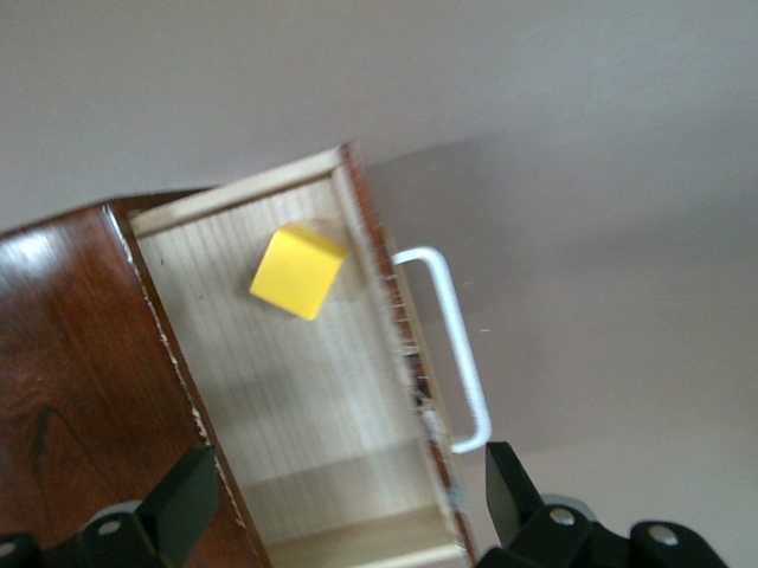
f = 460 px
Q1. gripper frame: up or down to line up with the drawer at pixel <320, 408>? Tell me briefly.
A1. You'd move down.

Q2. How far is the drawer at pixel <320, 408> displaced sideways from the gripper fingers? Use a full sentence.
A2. The horizontal offset in the image from the tool tip to the drawer at pixel <320, 408> is 3.6 centimeters to the left.

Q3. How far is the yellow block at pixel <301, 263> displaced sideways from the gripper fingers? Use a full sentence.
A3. The horizontal offset in the image from the tool tip to the yellow block at pixel <301, 263> is 4.1 centimeters to the left.

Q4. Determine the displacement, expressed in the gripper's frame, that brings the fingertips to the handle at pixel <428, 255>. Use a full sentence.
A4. You'd move 4.7 centimeters to the right, 6.2 centimeters up and 18.4 centimeters forward.

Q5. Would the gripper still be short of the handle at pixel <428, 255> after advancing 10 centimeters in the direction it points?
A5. yep

